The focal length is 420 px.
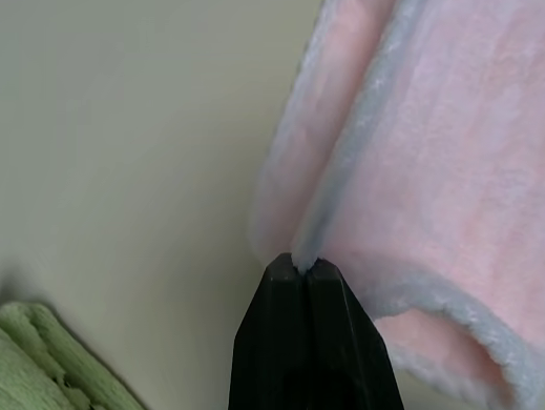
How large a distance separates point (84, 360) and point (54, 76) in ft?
0.51

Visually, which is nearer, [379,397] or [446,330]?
[379,397]

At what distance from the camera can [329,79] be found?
6.13 inches

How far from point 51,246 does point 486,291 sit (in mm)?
198

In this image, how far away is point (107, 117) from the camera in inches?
8.43

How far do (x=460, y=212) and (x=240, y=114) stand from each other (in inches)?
4.12

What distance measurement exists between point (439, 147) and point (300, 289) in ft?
0.26

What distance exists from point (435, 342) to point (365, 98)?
0.09m

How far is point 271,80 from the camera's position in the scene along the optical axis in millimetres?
194

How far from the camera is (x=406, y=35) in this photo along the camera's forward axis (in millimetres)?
143

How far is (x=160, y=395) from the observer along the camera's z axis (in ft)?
0.59

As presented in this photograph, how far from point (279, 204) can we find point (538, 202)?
87mm

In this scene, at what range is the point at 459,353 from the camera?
0.14 meters

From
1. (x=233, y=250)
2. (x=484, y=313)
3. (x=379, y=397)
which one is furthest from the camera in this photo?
(x=233, y=250)

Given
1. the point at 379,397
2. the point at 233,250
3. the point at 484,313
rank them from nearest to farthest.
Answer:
1. the point at 379,397
2. the point at 484,313
3. the point at 233,250

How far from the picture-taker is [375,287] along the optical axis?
0.427 ft

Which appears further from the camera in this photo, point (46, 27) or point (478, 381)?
point (46, 27)

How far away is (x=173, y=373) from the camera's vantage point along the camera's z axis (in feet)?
0.60

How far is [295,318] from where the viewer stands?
90 mm

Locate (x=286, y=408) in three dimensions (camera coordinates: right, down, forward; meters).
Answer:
(0.002, 0.037, 0.073)

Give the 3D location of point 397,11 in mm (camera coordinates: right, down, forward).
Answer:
(42, -66, 144)

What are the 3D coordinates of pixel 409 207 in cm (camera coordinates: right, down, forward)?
(4.7, 0.1, 14.4)

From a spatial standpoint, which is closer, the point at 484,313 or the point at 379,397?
the point at 379,397
